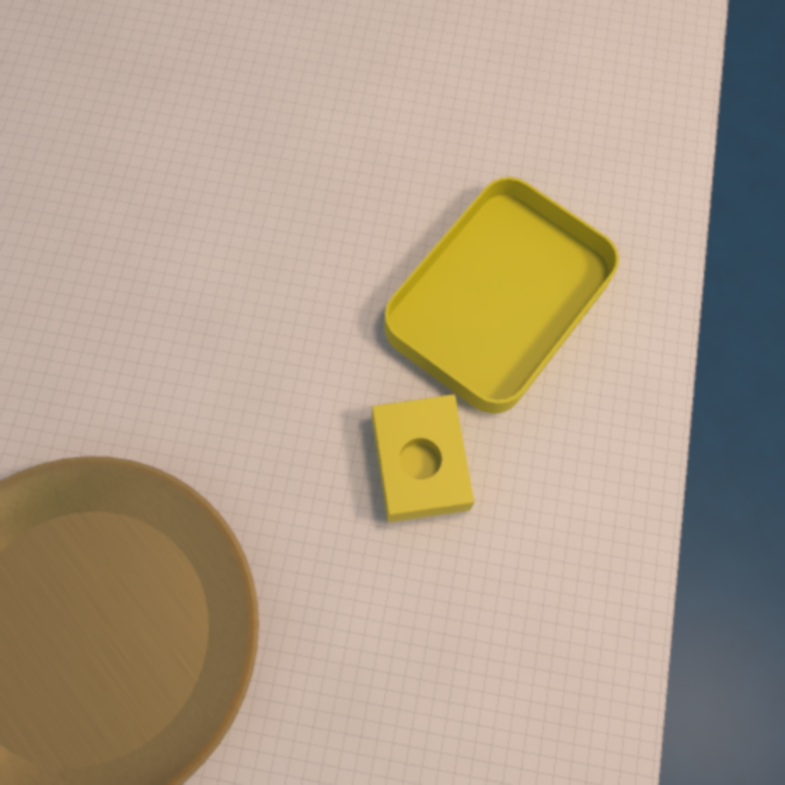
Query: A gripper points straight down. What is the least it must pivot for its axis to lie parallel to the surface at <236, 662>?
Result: 62°
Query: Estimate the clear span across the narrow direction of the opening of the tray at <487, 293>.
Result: 10 centimeters
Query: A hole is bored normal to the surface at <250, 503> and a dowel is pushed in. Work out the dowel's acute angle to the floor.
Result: 90°
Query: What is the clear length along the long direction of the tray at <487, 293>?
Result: 14 centimeters
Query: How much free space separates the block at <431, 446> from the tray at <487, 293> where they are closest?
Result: 1 centimeter
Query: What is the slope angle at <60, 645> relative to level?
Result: 0°
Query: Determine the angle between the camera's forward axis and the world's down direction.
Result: 19°
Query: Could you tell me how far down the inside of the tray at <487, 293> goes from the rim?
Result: 2 centimeters
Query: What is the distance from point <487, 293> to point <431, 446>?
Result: 12 centimeters
